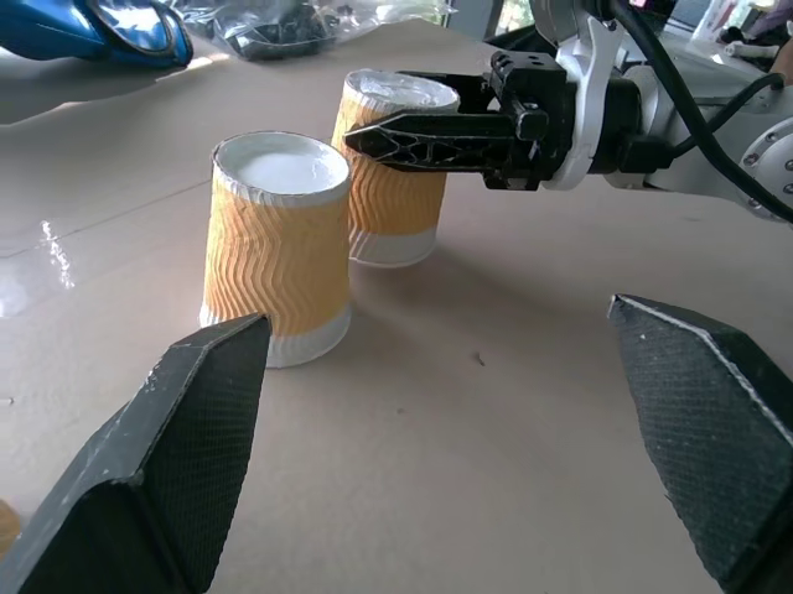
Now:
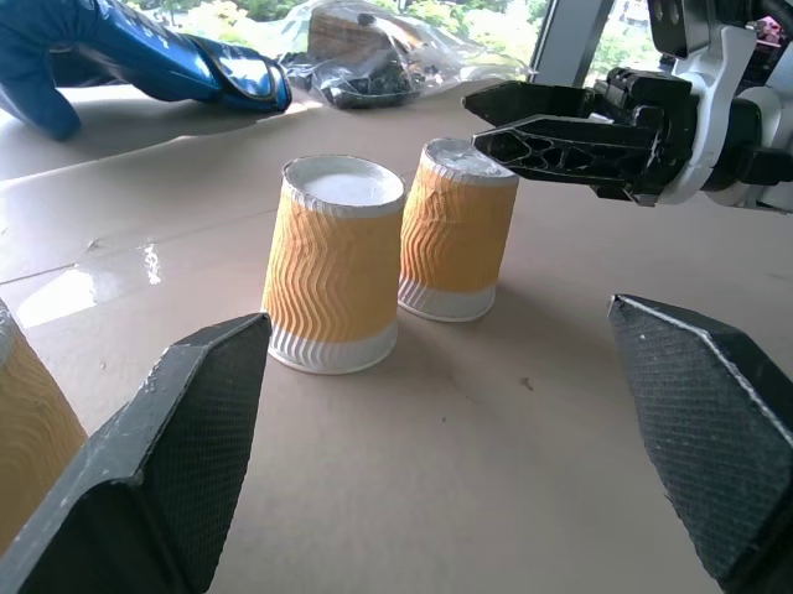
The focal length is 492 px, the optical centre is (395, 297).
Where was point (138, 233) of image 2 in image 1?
[35, 228]
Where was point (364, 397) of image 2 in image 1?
[327, 392]
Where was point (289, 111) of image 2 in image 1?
[192, 66]
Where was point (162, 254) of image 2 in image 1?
[70, 251]
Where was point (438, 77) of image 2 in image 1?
[353, 19]
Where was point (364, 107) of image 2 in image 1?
[277, 57]
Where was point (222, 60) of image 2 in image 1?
[103, 7]
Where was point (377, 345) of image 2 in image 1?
[333, 334]
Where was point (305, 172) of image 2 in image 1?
[235, 156]
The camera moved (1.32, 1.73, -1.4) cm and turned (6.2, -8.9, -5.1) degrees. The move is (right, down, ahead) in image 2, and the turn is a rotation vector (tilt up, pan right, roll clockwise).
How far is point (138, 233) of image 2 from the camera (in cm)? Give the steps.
Match in image 1: (35, 228)
Lens distortion: small
With the camera's turn undone = (35, 228) rotated by (-6.2, 8.9, 5.1) degrees = (149, 260)
Parallax in y = 260 − 233 = 27 px
Pixels from centre = 260 − 297 = -37 px
Depth = (focal length × move down − pixels from centre × move ahead) / parallax = (492 × 1.73 − (-37) × (-1.4)) / 27 = (851.16 − 51.8) / 27 = 799.36 / 27 = 29.6 cm
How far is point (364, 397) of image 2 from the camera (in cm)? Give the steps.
Match in image 1: (327, 392)
Lens distortion: small
With the camera's turn undone = (327, 392) rotated by (-6.2, 8.9, 5.1) degrees = (392, 444)
Parallax in y = 444 − 397 = 47 px
Pixels from centre = 444 − 297 = 147 px
Depth = (focal length × move down − pixels from centre × move ahead) / parallax = (492 × 1.73 − 147 × (-1.4)) / 47 = (851.16 − (-205.8)) / 47 = 1056.96 / 47 = 22.5 cm
